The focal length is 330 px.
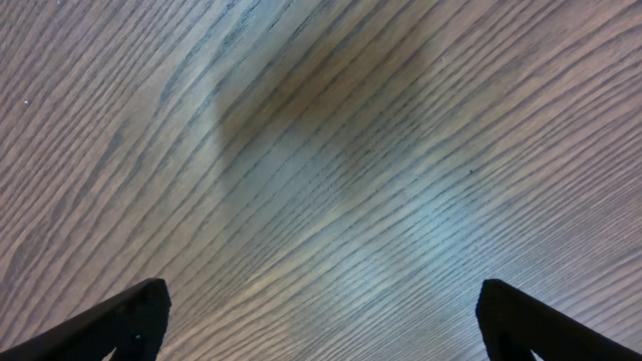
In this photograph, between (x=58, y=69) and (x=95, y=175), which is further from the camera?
(x=95, y=175)

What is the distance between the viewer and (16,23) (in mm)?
158

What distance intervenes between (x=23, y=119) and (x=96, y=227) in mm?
71

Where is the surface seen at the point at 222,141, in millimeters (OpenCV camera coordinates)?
(-54, -21, 183)

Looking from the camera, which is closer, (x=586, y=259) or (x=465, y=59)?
(x=465, y=59)

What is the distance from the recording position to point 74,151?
18.3cm

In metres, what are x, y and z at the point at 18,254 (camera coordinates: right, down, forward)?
(-0.194, 0.049, 0.209)

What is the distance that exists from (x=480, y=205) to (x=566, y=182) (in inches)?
2.09

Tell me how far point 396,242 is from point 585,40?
0.492 feet

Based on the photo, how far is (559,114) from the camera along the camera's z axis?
0.599 feet

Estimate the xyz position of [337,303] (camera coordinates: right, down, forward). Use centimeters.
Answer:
(1.4, 8.8, 23.1)

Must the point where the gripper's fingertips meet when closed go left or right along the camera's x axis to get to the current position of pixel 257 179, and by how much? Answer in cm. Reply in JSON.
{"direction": "left", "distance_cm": 3.6}

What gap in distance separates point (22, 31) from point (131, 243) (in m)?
0.126

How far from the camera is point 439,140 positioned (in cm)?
18.7

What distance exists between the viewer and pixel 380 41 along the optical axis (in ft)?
0.542

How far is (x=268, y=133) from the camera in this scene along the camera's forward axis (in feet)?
0.598

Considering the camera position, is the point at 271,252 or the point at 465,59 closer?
the point at 465,59

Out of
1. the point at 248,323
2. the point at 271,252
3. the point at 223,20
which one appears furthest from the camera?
the point at 248,323

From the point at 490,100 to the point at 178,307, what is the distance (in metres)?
0.241

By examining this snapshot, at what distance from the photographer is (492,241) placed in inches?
8.44

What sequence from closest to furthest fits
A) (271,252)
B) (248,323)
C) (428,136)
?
(428,136), (271,252), (248,323)

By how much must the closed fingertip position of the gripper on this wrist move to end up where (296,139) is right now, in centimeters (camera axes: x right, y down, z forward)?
(-1.2, -5.7, 8.9)

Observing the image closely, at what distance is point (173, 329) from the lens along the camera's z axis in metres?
0.237

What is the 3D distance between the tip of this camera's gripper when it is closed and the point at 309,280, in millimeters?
132

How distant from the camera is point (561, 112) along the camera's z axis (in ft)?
0.598

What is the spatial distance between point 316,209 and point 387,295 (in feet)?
0.282

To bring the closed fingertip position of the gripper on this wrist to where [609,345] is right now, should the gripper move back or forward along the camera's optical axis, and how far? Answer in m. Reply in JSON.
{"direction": "back", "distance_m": 0.037}
